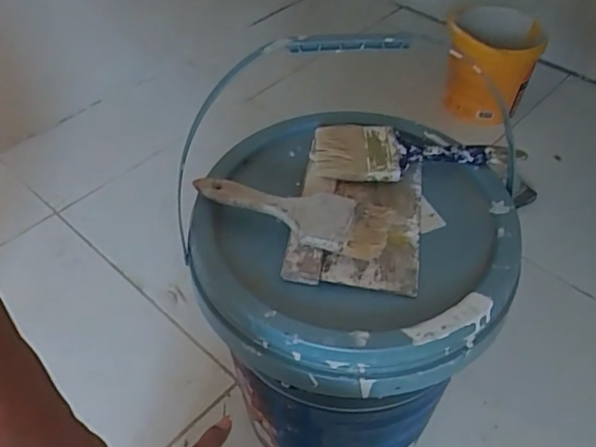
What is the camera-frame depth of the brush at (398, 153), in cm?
56.9
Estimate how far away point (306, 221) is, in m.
0.495
